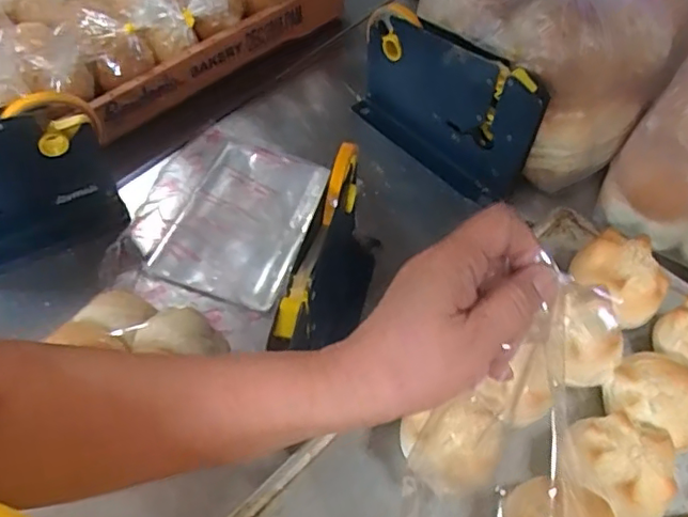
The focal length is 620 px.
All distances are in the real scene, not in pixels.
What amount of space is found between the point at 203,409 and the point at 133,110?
481 mm

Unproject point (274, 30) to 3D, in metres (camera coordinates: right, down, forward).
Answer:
(-0.087, -0.283, 0.765)

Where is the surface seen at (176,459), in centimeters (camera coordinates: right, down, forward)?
(-8.0, 9.7, 29.6)

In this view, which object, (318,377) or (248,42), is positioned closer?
(318,377)

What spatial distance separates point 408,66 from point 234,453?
50.8cm

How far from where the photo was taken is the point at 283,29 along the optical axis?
781mm

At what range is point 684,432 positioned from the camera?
45.8cm

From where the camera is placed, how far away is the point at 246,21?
2.367 feet

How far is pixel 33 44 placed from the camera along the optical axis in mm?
628

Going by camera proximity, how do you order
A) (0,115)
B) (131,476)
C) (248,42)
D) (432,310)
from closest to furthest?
(432,310) → (131,476) → (0,115) → (248,42)

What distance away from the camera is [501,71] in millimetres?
581

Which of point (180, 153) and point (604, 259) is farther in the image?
point (180, 153)

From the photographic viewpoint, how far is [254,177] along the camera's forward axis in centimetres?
66.8

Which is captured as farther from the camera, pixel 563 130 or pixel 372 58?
pixel 372 58

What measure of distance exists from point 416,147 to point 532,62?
0.666ft

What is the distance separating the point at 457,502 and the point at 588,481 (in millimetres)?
93

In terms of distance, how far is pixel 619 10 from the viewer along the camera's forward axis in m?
0.59

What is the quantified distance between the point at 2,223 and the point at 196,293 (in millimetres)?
198

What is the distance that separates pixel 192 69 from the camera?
705 millimetres

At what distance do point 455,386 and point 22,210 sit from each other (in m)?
0.49

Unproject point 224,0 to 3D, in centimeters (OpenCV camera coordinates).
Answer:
(-13.2, -28.7, 68.6)

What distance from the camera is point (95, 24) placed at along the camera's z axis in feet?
2.16

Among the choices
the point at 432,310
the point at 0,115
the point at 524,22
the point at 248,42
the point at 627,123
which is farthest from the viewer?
the point at 248,42
